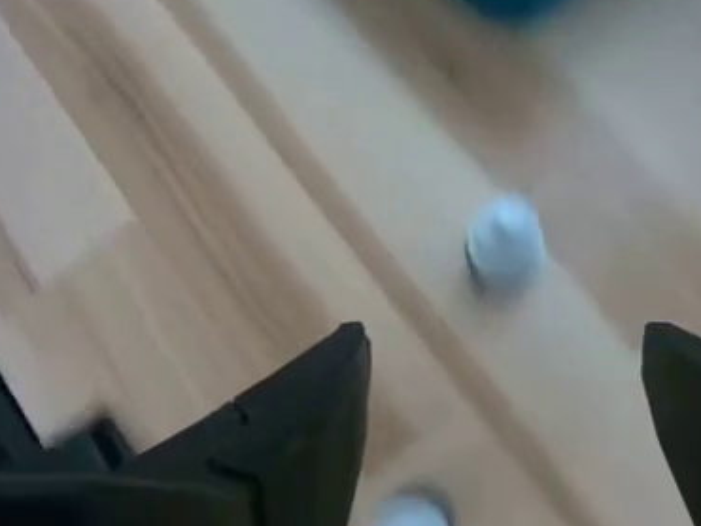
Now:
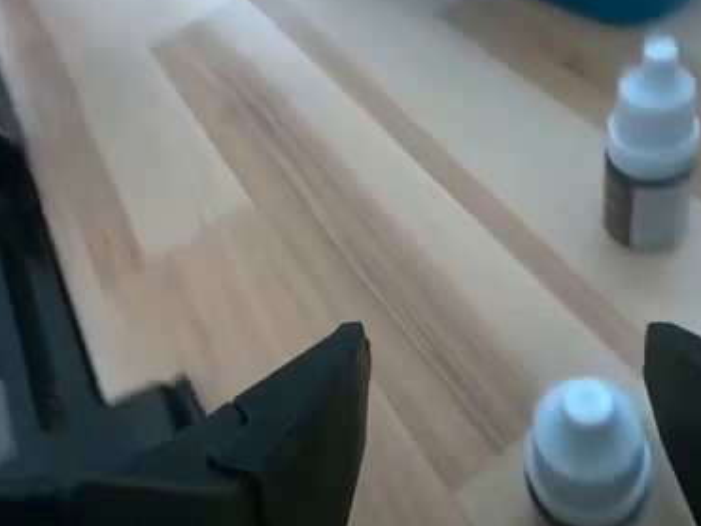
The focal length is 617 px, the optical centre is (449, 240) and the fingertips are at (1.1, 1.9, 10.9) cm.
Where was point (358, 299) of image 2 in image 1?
[258, 341]
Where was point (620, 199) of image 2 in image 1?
[480, 245]
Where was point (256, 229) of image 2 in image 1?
[146, 253]
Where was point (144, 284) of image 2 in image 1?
[42, 309]
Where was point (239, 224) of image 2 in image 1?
[127, 244]
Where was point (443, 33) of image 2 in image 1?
out of view
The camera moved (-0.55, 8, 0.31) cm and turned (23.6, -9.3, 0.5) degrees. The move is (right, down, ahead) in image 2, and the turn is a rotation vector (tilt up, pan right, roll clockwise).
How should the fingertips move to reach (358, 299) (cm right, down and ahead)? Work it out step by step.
In image 1: (258, 341)
Lens distortion: small
With the camera's turn undone = (258, 341) rotated by (-23.6, 9.3, -0.5) degrees = (344, 630)
Parallax in y = 630 - 299 = 331 px
Pixels from centre = 630 - 240 = 390 px
Depth = (focal length * move down - pixels from centre * move ahead) / parallax = (617 * 8 - 390 * 0.31) / 331 = (4936 - 120.9) / 331 = 4815.1 / 331 = 14.5 cm
Right of the camera = (x - centre x) * depth / focal length = (358 - 449) * 14.5 / 617 = -2.1 cm
Down from the camera = (y - centre y) * depth / focal length = (299 - 240) * 14.5 / 617 = 1.4 cm
Offset = (right, down, depth) - fingertips = (-2.1, 1.4, 14.5) - (1.1, 1.9, 10.9) = (-3.2, -0.5, 3.6) cm
Is that point where the fingertips would close? no
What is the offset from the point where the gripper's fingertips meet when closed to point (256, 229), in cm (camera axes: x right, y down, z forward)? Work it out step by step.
In image 1: (146, 253)
Lens distortion: small
With the camera's turn undone = (146, 253) rotated by (-23.6, 9.3, -0.5) degrees = (242, 518)
Parallax in y = 518 - 229 = 289 px
Pixels from centre = 518 - 240 = 278 px
Depth = (focal length * move down - pixels from centre * move ahead) / parallax = (617 * 8 - 278 * 0.31) / 289 = (4936 - 86.18) / 289 = 4849.82 / 289 = 16.8 cm
Right of the camera = (x - centre x) * depth / focal length = (256 - 449) * 16.8 / 617 = -5.3 cm
Down from the camera = (y - centre y) * depth / focal length = (229 - 240) * 16.8 / 617 = -0.3 cm
Offset = (right, down, depth) - fingertips = (-5.3, -0.3, 16.8) - (1.1, 1.9, 10.9) = (-6.4, -2.2, 5.9) cm
Is that point where the fingertips would close? no
